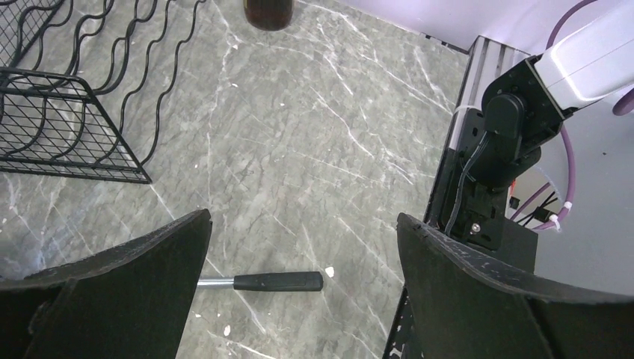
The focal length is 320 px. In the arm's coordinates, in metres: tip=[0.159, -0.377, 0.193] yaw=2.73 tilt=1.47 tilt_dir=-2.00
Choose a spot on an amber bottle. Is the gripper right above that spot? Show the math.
Amber bottle: at (278, 15)
Spot straight below the gripper: (281, 304)
Gap right in the image: about -0.034 m
Gap up in the image: about 0.392 m
Image right, in the arm's axes = (cos(yaw), sin(yaw)) = (cos(2.73), sin(2.73)) = (-0.916, 0.400)
Image up, in the arm's axes = (-sin(yaw), cos(yaw)) = (-0.400, -0.916)
Move = gap right * image right + gap up * image up = -0.034 * (-0.916, 0.400) + 0.392 * (-0.400, -0.916) = (-0.126, -0.373) m
New position = tip + move = (0.159, -0.377) + (-0.126, -0.373) = (0.033, -0.750) m
Length of the move = sqrt((-0.126)^2 + (-0.373)^2) = 0.394 m
Lined up (within 0.02 m)? 0.394 >= 0.02, so no
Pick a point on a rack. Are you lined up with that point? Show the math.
Rack: at (62, 140)
Spot straight below the gripper: (281, 304)
Gap right in the image: about -0.247 m
Gap up in the image: about 0.156 m
Image right, in the arm's axes = (cos(yaw), sin(yaw)) = (cos(2.73), sin(2.73)) = (-0.916, 0.400)
Image up, in the arm's axes = (-sin(yaw), cos(yaw)) = (-0.400, -0.916)
Move = gap right * image right + gap up * image up = -0.247 * (-0.916, 0.400) + 0.156 * (-0.400, -0.916) = (0.164, -0.242) m
New position = tip + move = (0.159, -0.377) + (0.164, -0.242) = (0.323, -0.619) m
Length of the move = sqrt(0.164^2 + (-0.242)^2) = 0.292 m
Lined up (within 0.02 m)? 0.292 >= 0.02, so no
